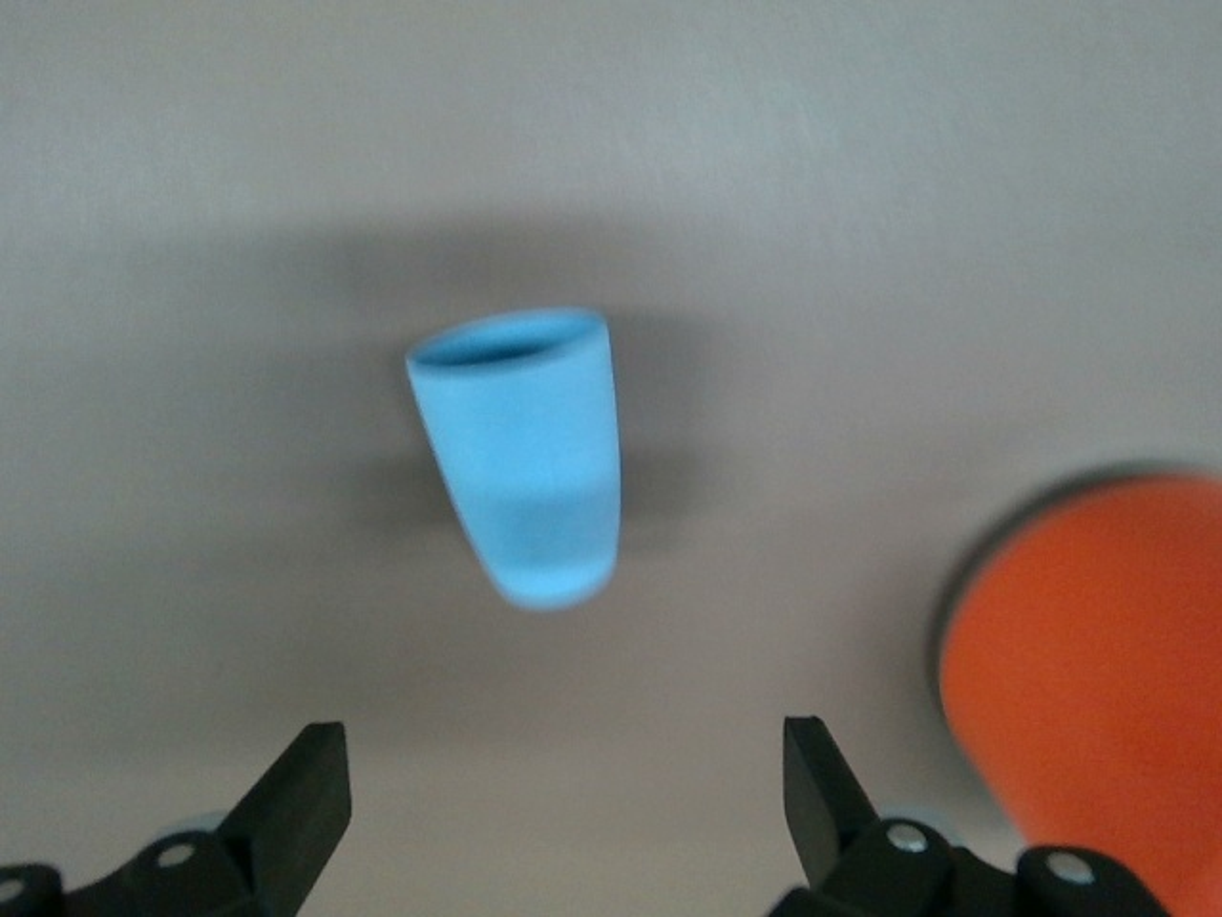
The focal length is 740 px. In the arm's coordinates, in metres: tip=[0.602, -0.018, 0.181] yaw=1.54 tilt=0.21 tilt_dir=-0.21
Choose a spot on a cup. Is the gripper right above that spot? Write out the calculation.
Cup: at (516, 386)
Going straight down, the gripper lands at: (597, 502)
Gap right in the picture ≈ -0.028 m
Gap up in the picture ≈ 0.051 m
Picture right, in the arm's axes = (cos(yaw), sin(yaw)) = (cos(1.54), sin(1.54)) = (0.031, 1.000)
Picture up, in the arm's axes = (-sin(yaw), cos(yaw)) = (-1.000, 0.031)
Move = gap right * picture right + gap up * picture up = -0.028 * (0.031, 1.000) + 0.051 * (-1.000, 0.031) = (-0.052, -0.026) m
Target = tip + move = (0.602, -0.018) + (-0.052, -0.026) = (0.550, -0.044) m
Distance to move = sqrt((-0.052)^2 + (-0.026)^2) = 0.058 m
Lined up (within 0.02 m)? 0.058 >= 0.02, so no
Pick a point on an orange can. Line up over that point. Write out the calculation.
Orange can: at (1079, 631)
Going straight down, the gripper lands at: (597, 502)
Gap right in the picture ≈ 0.182 m
Gap up in the picture ≈ -0.040 m
Picture right, in the arm's axes = (cos(yaw), sin(yaw)) = (cos(1.54), sin(1.54)) = (0.031, 1.000)
Picture up, in the arm's axes = (-sin(yaw), cos(yaw)) = (-1.000, 0.031)
Move = gap right * picture right + gap up * picture up = 0.182 * (0.031, 1.000) + (-0.040) * (-1.000, 0.031) = (0.046, 0.181) m
Target = tip + move = (0.602, -0.018) + (0.046, 0.181) = (0.648, 0.163) m
Distance to move = sqrt(0.046^2 + 0.181^2) = 0.187 m
Already lined up (within 0.02 m)? 0.187 >= 0.02, so no
